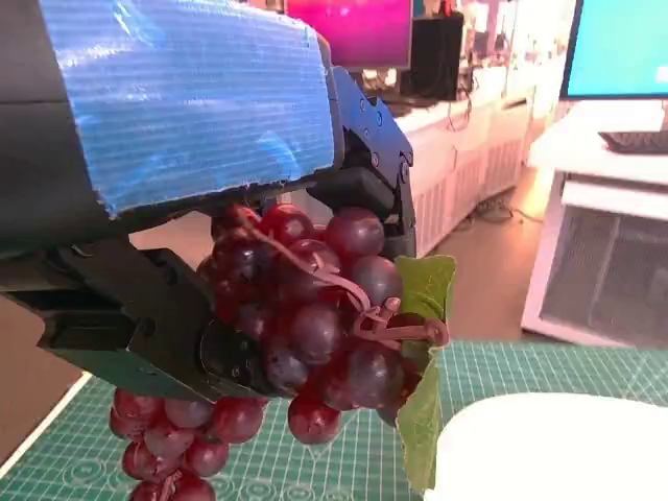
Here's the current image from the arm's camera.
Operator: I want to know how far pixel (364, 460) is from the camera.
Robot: About 30.5 cm.
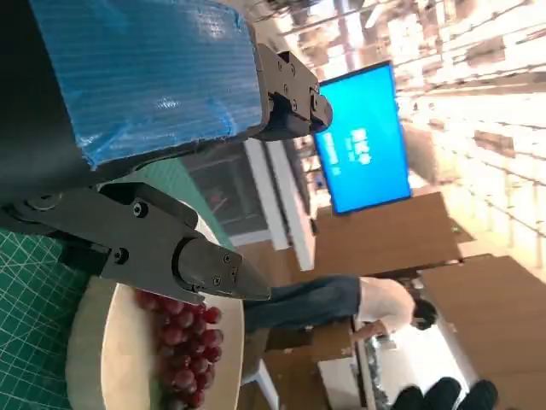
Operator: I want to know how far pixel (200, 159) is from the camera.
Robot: About 152.6 cm.
